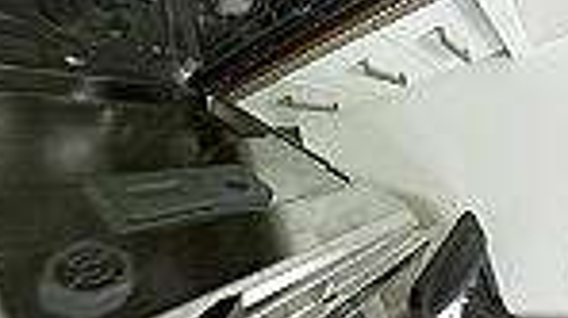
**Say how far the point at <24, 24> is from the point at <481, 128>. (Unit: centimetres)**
115.7 cm.

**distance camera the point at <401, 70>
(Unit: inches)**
38.5 in.

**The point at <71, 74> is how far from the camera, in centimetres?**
70.7 cm.

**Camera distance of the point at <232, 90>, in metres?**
0.916 m.

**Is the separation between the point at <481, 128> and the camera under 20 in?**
No.

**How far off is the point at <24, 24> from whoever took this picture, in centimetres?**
70.0 cm.

